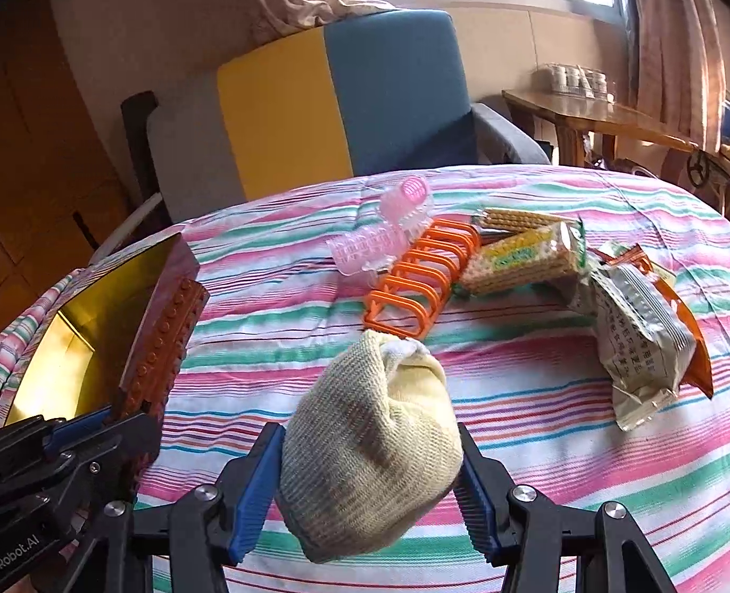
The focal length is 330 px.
When you look at this photo, can you tell me which of the two, the surface at x=577, y=198 or the surface at x=168, y=231, is positioned farther away from the camera that took it?
=> the surface at x=168, y=231
If I drew a straight line from the surface at x=168, y=231 to the surface at x=577, y=198, how long would it be?
=> about 64.4 cm
How much distance lies between the surface at x=622, y=181 and the surface at x=222, y=409, point to point?
=> about 55.7 cm
Order the surface at x=218, y=107 and the surface at x=622, y=181 by distance to the camera: which is closest?
=> the surface at x=622, y=181
From this vantage point, how far off is the surface at x=215, y=303?
=> about 30.5 cm
What's the depth of the surface at x=222, y=409 in this frame?
=> about 20.5 cm
